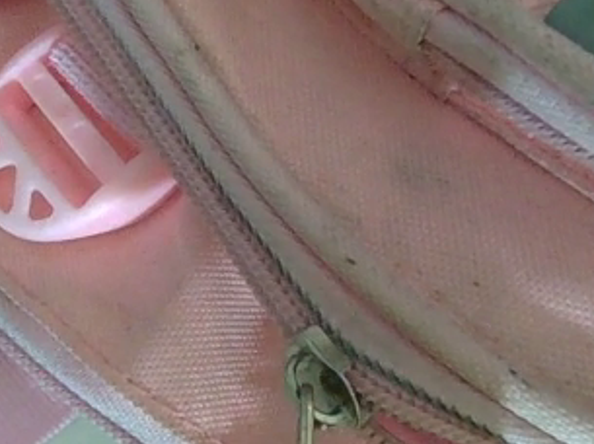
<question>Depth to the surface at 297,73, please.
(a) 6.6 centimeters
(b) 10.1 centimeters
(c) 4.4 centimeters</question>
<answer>b</answer>
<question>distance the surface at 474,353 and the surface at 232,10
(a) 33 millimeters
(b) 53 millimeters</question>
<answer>b</answer>
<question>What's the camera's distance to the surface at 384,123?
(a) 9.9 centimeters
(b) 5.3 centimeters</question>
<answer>a</answer>
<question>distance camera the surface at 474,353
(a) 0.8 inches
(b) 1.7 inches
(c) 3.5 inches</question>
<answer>c</answer>
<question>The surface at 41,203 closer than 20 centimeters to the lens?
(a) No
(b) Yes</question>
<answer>b</answer>
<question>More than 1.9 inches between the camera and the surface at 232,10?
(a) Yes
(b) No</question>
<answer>a</answer>
